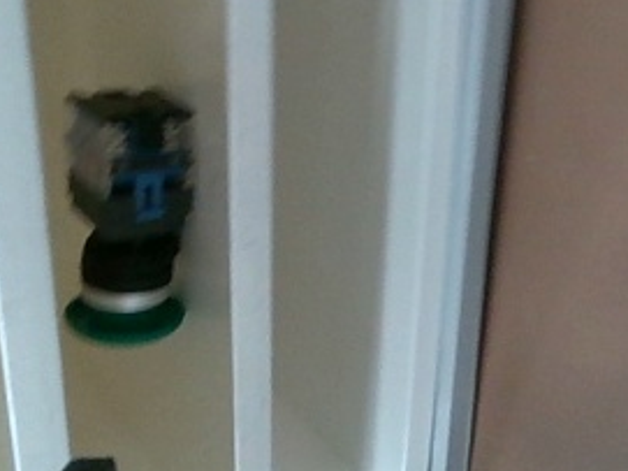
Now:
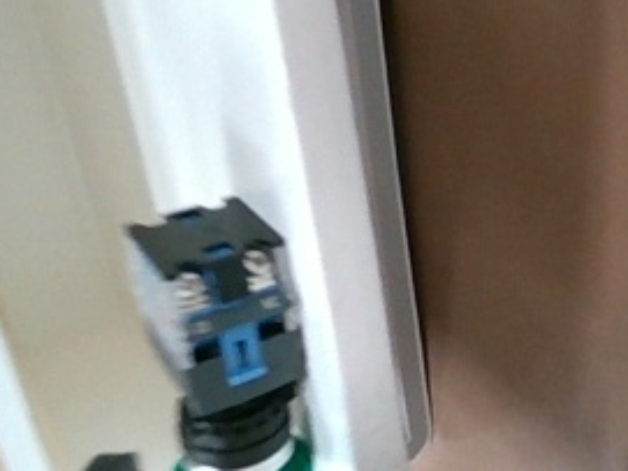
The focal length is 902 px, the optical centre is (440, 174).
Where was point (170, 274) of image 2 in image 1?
moved
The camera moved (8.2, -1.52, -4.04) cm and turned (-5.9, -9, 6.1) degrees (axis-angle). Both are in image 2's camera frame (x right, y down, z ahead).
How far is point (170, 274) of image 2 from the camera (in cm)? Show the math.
Same point in image 1: it moved, so can't triangulate
Estimated depth ≈ 24.6 cm
